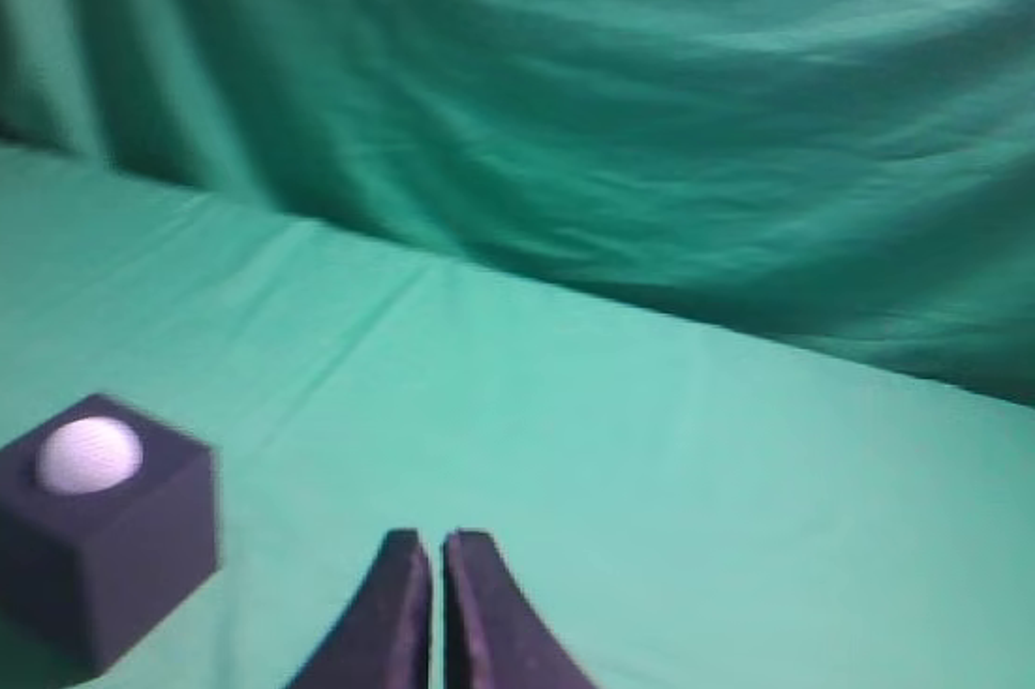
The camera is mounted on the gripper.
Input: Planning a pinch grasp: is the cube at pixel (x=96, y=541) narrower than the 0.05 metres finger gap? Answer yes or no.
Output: No.
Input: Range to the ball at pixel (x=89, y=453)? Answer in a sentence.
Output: The ball at pixel (x=89, y=453) is at a depth of 0.413 metres.
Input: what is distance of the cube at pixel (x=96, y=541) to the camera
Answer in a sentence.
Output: From the viewpoint of this photo, the cube at pixel (x=96, y=541) is 0.389 metres away.
